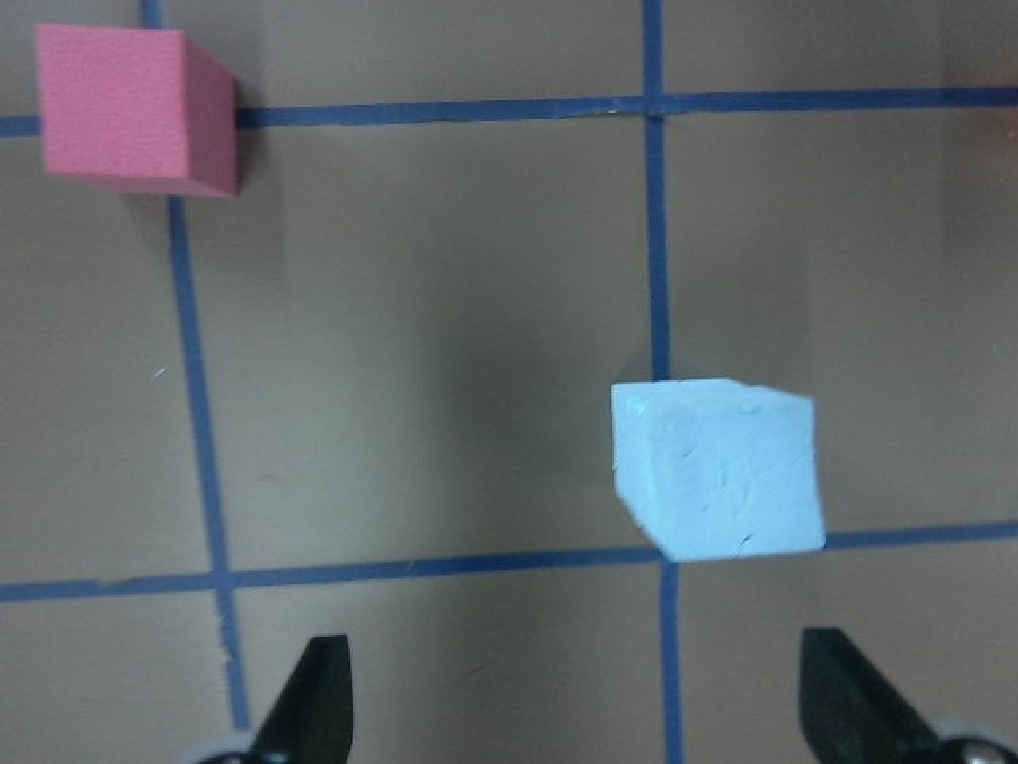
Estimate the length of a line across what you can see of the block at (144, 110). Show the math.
Actual span ~ 8.6 cm
Edge pixels: (41, 106), (233, 115)
Apparent span = sqrt((233 - 41)**2 + (115 - 106)**2) = 192 px
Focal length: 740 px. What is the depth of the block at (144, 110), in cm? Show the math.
Depth = focal length * actual span / apparent span = 740 * 8.6 / 192 = 33.1 cm
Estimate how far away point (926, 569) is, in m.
0.438
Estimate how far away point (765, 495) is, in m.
0.302
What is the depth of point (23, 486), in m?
0.413
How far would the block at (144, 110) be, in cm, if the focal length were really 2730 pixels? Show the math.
Depth = focal length * actual span / apparent span = 2730 * 8.6 / 192 = 122.3 cm
